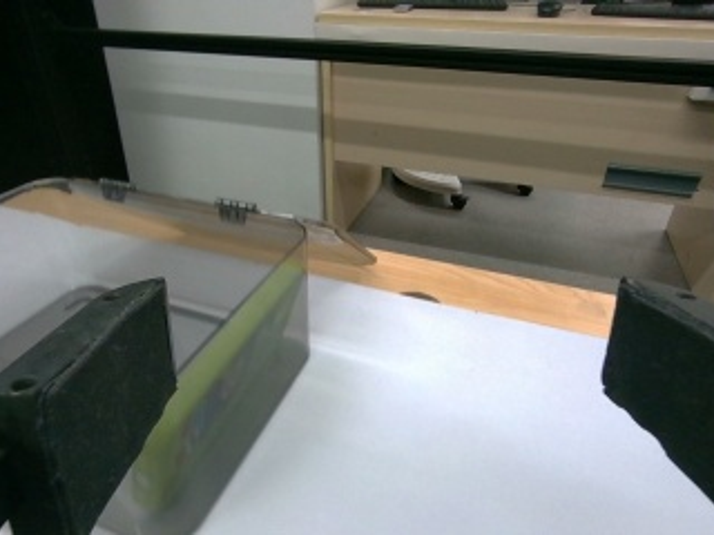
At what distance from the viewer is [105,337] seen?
71mm

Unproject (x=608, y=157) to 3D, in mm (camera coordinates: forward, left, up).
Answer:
(1247, -642, 283)

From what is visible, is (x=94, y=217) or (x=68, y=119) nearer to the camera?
(x=94, y=217)

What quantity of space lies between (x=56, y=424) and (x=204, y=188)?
1764mm

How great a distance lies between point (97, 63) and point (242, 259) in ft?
4.156

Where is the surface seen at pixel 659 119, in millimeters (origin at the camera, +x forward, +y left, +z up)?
(1158, -718, 353)

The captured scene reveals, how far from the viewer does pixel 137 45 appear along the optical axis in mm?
1175

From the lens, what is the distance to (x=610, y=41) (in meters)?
1.048

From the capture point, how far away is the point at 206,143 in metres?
1.616

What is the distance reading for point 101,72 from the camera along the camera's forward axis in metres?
1.305

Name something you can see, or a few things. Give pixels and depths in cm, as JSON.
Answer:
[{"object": "box wall", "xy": [99, 257], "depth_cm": 40.4}, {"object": "green case", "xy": [219, 377], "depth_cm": 22.5}]

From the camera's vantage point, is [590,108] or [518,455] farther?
[590,108]

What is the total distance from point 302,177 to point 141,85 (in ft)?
2.035

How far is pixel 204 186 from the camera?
1.717m

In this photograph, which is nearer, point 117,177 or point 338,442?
point 338,442

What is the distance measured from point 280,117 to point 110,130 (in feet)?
1.637

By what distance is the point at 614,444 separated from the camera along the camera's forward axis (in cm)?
28.5

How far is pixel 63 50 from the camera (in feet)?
4.274
